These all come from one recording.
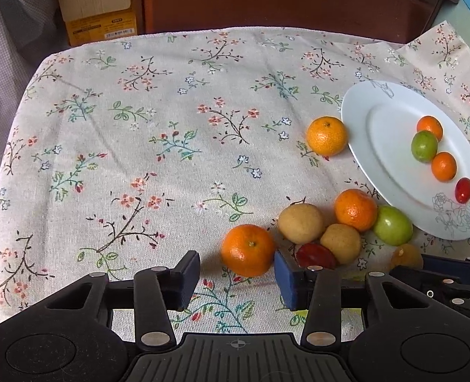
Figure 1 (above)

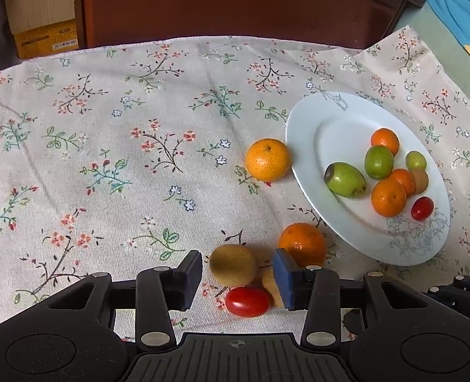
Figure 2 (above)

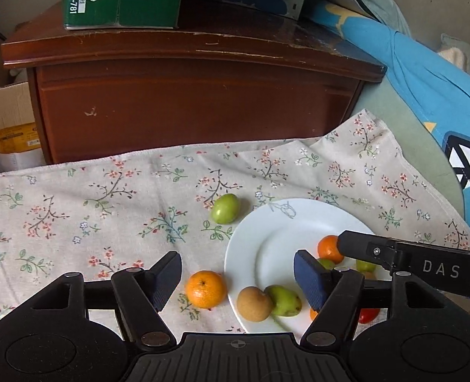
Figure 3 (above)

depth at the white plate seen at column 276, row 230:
30 cm
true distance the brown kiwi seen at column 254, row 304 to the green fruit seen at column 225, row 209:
11 cm
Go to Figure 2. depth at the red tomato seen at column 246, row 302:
16 cm
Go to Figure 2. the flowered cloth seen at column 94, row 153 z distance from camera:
20 cm
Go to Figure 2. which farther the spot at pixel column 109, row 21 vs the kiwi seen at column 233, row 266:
the spot at pixel column 109, row 21
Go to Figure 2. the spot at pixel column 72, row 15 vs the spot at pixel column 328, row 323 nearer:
the spot at pixel column 328, row 323
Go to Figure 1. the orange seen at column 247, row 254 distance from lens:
16 cm
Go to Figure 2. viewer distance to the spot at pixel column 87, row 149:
20 cm
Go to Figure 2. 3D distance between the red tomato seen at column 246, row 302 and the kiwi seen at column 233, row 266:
2 cm
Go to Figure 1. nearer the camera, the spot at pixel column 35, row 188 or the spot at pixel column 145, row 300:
the spot at pixel column 145, row 300
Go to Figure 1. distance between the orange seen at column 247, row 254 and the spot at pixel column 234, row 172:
8 cm
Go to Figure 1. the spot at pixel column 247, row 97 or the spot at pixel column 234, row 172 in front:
the spot at pixel column 234, row 172
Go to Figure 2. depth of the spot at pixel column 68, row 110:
22 cm
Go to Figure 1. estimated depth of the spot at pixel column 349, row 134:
23 cm
